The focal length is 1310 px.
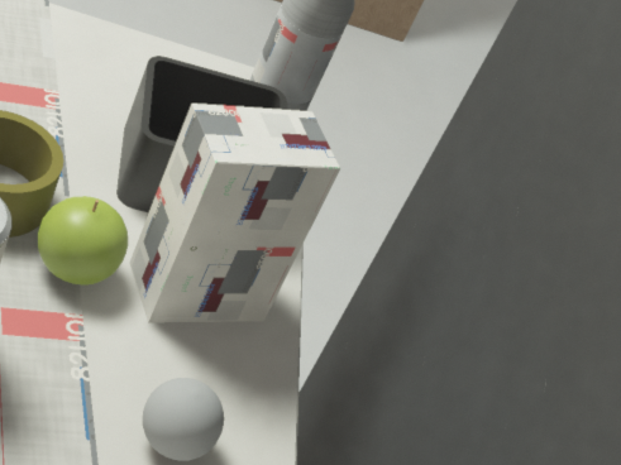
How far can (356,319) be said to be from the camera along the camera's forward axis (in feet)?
4.765

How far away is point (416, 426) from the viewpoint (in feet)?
3.847

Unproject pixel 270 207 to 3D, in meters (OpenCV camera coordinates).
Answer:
(-0.029, -0.017, 0.929)

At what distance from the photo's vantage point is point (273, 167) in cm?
90.0

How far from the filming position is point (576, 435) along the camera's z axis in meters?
0.878

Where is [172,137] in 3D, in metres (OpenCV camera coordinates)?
(-0.121, -0.084, 1.145)

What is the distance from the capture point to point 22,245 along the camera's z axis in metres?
0.989

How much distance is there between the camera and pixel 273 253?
968mm

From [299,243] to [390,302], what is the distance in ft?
1.298

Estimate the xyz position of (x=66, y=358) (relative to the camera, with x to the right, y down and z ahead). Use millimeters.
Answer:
(-172, 89, 927)

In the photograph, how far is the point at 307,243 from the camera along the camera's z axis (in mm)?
2401

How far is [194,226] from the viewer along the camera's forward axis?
0.918 metres

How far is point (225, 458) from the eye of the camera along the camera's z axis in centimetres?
91.7
